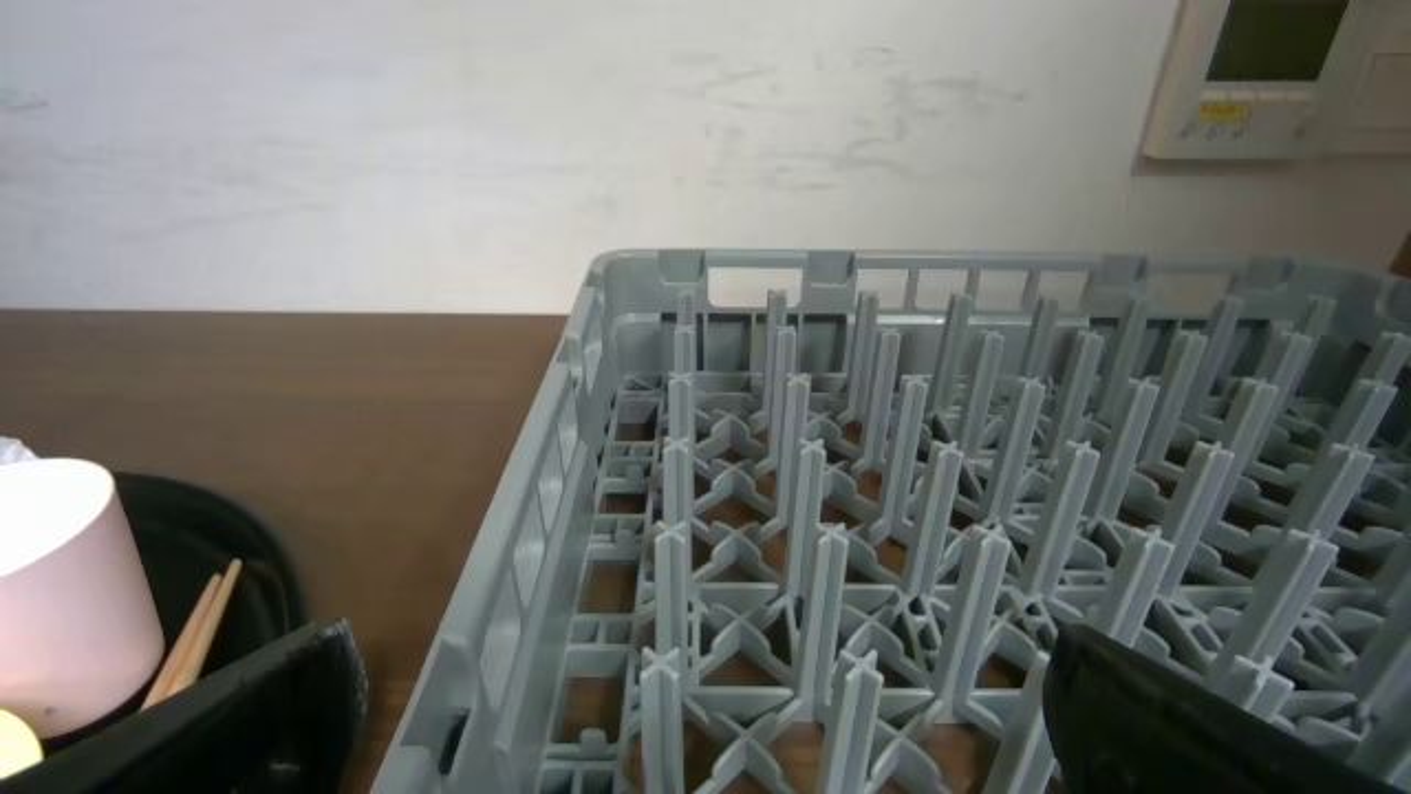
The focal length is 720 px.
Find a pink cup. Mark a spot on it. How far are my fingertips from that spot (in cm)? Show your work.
Where the fingertips would meet: at (697, 657), depth ≈ 9.5 cm
Pink cup: at (80, 627), depth ≈ 24.4 cm
Forward = object depth − fingertip depth = 24.4 − 9.5 = 14.9 cm
Right of the fingertips ≈ -21.3 cm
Down from the fingertips ≈ 4.5 cm
Straight-line distance = √(forward² + right² + down²) = √(14.9² + (-21.3)² + 4.5²) = 26.4 cm
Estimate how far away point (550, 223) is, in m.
0.570
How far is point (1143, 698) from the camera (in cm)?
7.4
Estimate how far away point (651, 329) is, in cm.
47.2
